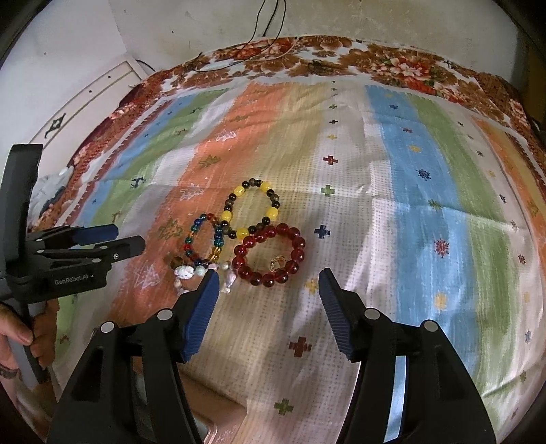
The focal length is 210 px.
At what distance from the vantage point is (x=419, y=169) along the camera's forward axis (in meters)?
0.24

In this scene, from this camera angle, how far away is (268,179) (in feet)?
0.89

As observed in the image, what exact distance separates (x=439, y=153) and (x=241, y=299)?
371 millimetres

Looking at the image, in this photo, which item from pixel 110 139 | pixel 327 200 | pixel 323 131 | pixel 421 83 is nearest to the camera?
pixel 327 200

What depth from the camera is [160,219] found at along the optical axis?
0.27 metres

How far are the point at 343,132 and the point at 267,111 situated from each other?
172mm

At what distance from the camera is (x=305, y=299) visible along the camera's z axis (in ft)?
0.60

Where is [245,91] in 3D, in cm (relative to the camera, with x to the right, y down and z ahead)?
(-6.9, -34.9, 47.1)

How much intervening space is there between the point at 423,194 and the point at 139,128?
71.6 centimetres

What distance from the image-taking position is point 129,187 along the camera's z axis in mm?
331

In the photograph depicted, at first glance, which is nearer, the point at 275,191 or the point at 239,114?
the point at 275,191

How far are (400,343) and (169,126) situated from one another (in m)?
0.58

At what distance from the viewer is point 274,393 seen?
0.445 feet

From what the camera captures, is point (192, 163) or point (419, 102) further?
point (419, 102)

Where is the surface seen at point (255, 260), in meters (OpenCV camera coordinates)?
(-0.017, 0.038, 0.216)

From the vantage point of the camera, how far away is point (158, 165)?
1.142 ft

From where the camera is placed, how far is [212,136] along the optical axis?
0.37 meters

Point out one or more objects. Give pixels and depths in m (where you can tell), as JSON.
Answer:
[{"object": "brown ring", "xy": [177, 261]}, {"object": "striped cloth", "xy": [409, 204], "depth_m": 0.213}, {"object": "white panel", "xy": [85, 102]}, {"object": "floral bedspread", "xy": [392, 57]}]
